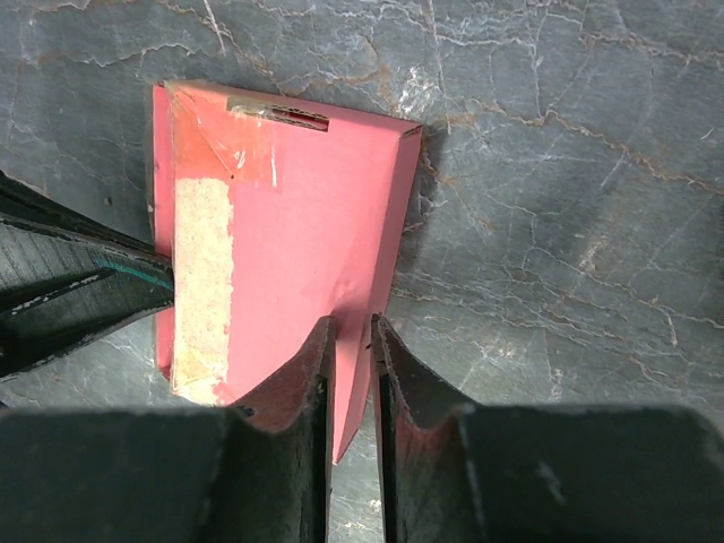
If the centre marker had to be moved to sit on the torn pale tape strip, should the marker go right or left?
left
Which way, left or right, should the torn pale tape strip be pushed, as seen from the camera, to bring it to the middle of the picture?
right
